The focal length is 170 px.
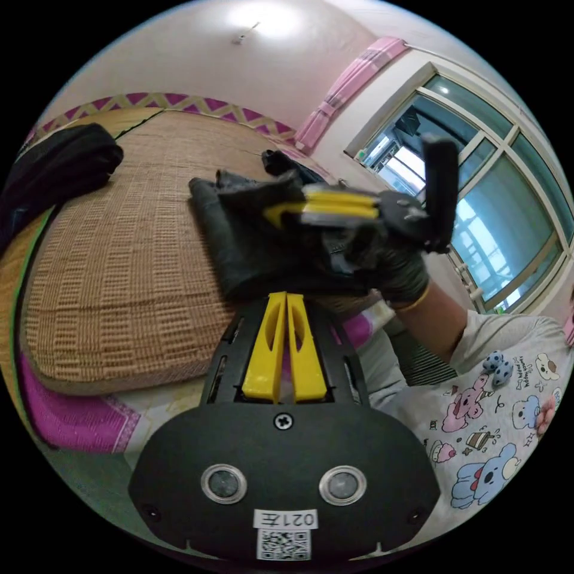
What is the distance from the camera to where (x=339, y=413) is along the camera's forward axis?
47 millimetres

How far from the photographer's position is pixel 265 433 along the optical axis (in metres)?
0.042
